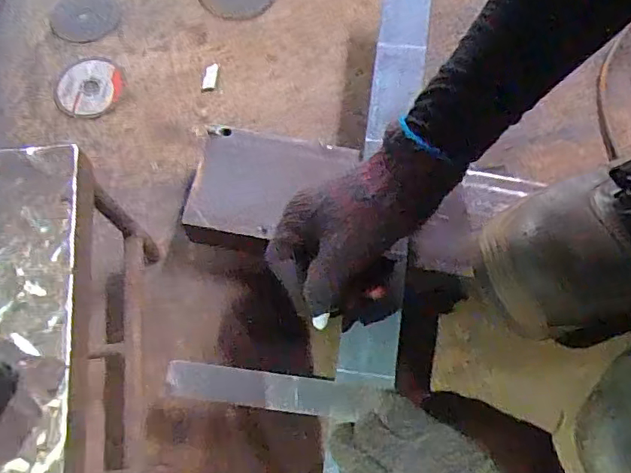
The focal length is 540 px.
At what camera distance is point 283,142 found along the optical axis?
495 millimetres

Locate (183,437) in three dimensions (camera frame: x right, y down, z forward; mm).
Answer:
(-112, 170, 459)

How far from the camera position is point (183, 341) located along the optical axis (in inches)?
19.27

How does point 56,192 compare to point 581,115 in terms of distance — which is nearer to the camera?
point 56,192

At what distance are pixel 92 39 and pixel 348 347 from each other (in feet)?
1.500

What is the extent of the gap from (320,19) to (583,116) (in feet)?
0.999

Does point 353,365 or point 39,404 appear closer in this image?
point 39,404

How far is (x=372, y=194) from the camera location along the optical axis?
0.349m

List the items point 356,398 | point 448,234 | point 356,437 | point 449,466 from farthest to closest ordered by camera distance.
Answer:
point 448,234
point 356,398
point 356,437
point 449,466

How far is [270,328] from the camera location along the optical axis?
0.484 meters

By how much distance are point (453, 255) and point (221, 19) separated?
0.376 meters

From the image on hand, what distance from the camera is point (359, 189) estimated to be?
354mm

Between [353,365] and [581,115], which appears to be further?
[581,115]

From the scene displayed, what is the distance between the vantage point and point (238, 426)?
457 millimetres

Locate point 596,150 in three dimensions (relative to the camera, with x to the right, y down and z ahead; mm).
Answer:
(285, -88, 546)

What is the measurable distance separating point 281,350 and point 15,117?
0.378 m

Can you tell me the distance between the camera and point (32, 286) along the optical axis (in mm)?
310

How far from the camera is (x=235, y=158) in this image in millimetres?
490

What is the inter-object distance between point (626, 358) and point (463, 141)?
0.748ft

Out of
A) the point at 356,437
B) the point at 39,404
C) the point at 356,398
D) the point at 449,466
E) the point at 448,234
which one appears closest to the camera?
the point at 39,404

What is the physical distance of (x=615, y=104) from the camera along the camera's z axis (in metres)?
0.557

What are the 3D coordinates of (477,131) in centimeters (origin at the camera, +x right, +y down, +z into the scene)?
(10.4, -6.7, 34.6)

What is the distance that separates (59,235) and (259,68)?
1.112 ft
